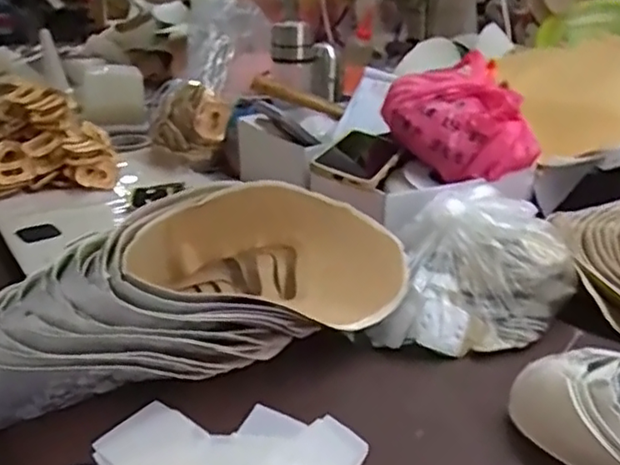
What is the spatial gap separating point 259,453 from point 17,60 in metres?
1.66

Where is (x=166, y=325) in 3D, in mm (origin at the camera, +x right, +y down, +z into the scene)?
(-113, 73, 505)

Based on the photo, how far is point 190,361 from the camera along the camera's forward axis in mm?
522

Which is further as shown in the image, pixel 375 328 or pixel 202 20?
pixel 202 20

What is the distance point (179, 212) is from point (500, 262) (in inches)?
11.79

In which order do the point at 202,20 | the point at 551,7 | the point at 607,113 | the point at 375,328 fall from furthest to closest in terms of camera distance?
the point at 551,7 > the point at 202,20 > the point at 607,113 > the point at 375,328

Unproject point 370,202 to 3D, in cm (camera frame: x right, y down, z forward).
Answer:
(8.1, -4.1, 86.4)

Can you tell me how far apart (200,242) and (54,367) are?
0.18m

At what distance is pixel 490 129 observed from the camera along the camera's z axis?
73.4 centimetres

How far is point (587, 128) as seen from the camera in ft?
2.94

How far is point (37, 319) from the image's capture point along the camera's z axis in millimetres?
489

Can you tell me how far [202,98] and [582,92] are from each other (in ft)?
1.82

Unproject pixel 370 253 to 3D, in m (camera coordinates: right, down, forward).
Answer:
(0.056, 0.020, 0.597)

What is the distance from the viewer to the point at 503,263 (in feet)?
1.96

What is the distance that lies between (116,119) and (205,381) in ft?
2.95

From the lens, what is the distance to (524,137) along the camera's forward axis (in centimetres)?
74.1

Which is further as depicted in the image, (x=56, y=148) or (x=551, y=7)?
(x=551, y=7)

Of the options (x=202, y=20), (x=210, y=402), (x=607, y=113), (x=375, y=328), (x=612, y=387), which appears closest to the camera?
(x=612, y=387)

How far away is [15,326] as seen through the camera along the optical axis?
1.617ft

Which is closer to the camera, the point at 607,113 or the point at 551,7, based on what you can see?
the point at 607,113

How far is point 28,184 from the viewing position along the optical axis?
918 millimetres

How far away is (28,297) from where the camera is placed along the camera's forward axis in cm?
51.4

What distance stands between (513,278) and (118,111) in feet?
3.06
